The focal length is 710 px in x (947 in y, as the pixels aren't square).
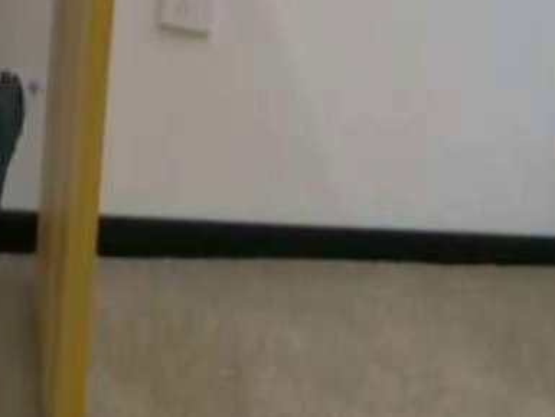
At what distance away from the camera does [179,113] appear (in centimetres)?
113.4

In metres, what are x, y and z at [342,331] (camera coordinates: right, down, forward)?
(0.096, 0.135, 1.078)

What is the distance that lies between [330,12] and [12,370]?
65.4 centimetres

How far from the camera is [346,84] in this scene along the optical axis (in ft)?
3.996

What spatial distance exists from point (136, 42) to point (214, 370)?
1.341 feet

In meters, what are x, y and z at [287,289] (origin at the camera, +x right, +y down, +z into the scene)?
(0.015, 0.095, 1.157)

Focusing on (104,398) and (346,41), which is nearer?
(104,398)

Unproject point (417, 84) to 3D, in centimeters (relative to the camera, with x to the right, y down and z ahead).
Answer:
(25.1, -16.9, 126.5)

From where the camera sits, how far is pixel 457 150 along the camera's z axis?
1327mm

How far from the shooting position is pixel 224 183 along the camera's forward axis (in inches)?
46.75

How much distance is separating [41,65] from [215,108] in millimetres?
281

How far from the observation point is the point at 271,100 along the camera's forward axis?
46.42 inches

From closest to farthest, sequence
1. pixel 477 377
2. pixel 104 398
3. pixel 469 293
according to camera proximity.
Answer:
pixel 104 398, pixel 477 377, pixel 469 293

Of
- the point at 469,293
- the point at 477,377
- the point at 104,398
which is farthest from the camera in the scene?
the point at 469,293

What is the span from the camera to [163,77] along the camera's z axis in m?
1.112

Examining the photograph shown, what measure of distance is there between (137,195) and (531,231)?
0.789 m

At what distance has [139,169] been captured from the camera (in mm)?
1134

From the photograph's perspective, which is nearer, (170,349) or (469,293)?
(170,349)

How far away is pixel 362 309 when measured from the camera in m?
1.144

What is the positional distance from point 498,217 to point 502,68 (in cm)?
22.3

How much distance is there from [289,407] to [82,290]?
1.087 feet

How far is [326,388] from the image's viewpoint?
93.5 cm

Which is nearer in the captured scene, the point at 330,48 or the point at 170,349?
the point at 170,349
